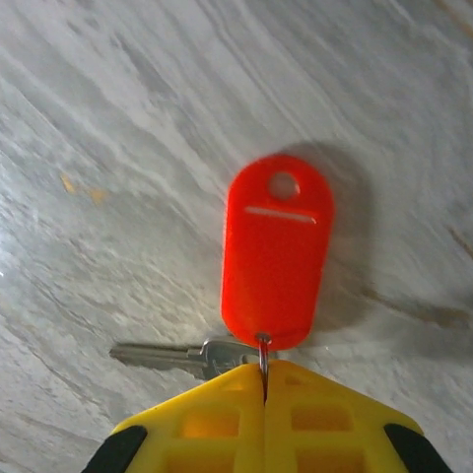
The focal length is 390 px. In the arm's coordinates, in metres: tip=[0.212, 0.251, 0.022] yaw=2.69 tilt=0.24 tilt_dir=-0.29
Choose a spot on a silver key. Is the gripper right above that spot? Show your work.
Silver key: at (223, 354)
Spot straight below the gripper: (272, 354)
Gap right in the picture ≈ -0.014 m
Gap up in the picture ≈ -0.003 m
Picture right, in the arm's axes = (cos(yaw), sin(yaw)) = (cos(2.69), sin(2.69)) = (-0.900, 0.436)
Picture up, in the arm's axes = (-sin(yaw), cos(yaw)) = (-0.436, -0.900)
Move = gap right · picture right + gap up · picture up = -0.014 · (-0.900, 0.436) + (-0.003) · (-0.436, -0.900) = (0.014, -0.003) m
New position = tip + move = (0.212, 0.251) + (0.014, -0.003) = (0.226, 0.248) m
Length of the move = √(0.014² + (-0.003)²) = 0.014 m
Lined up (within 0.02 m)? 0.014 < 0.02, so yes
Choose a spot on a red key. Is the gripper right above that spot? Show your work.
Red key: at (280, 206)
Spot straight below the gripper: (272, 354)
Gap right in the picture ≈ 0.003 m
Gap up in the picture ≈ 0.045 m
Picture right, in the arm's axes = (cos(yaw), sin(yaw)) = (cos(2.69), sin(2.69)) = (-0.900, 0.436)
Picture up, in the arm's axes = (-sin(yaw), cos(yaw)) = (-0.436, -0.900)
Move = gap right · picture right + gap up · picture up = 0.003 · (-0.900, 0.436) + 0.045 · (-0.436, -0.900) = (-0.022, -0.039) m
New position = tip + move = (0.212, 0.251) + (-0.022, -0.039) = (0.190, 0.212) m
Length of the move = √((-0.022)² + (-0.039)²) = 0.045 m
Lined up (within 0.02 m)? 0.045 ≥ 0.02, so no
